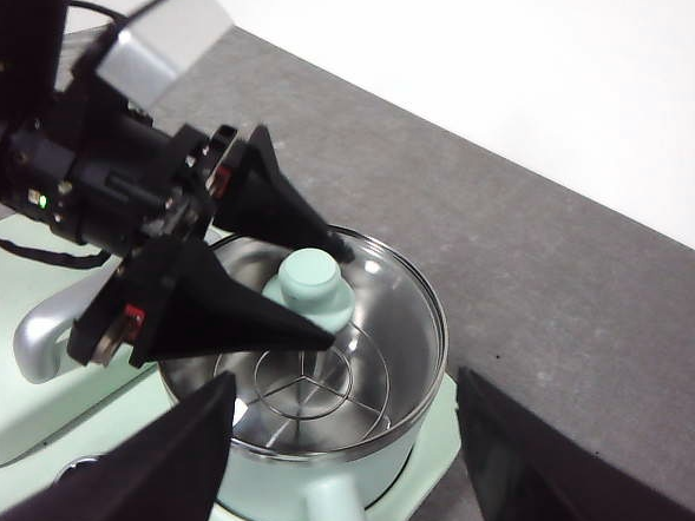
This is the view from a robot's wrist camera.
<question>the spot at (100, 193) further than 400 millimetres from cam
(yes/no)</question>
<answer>no</answer>
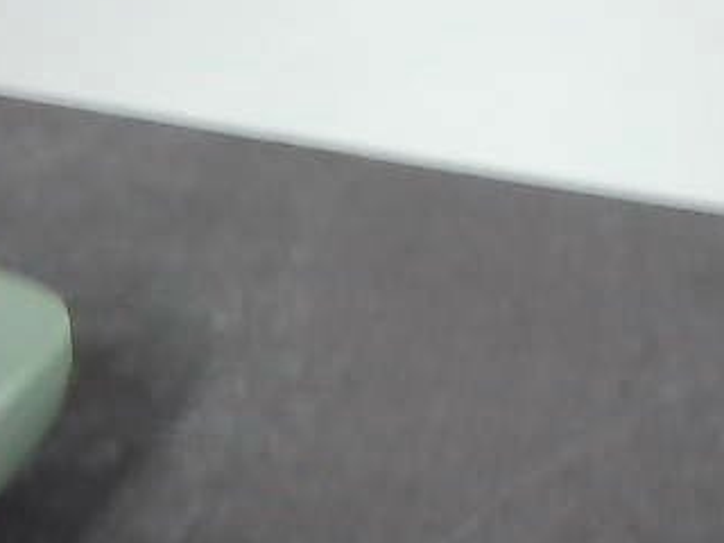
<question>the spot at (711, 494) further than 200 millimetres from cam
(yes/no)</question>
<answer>yes</answer>
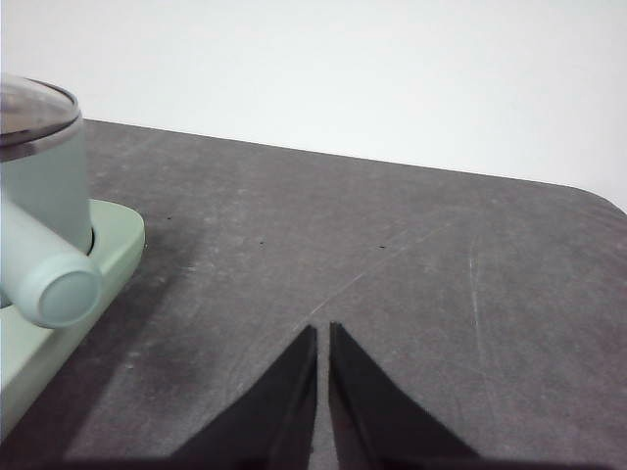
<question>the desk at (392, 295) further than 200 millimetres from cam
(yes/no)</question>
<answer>yes</answer>
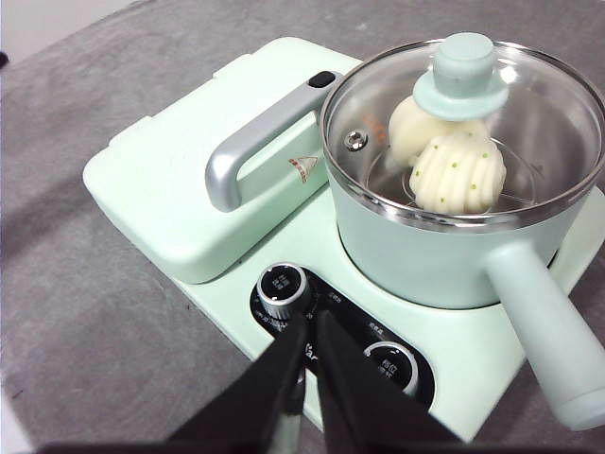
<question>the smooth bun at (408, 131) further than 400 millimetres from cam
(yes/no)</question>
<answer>no</answer>
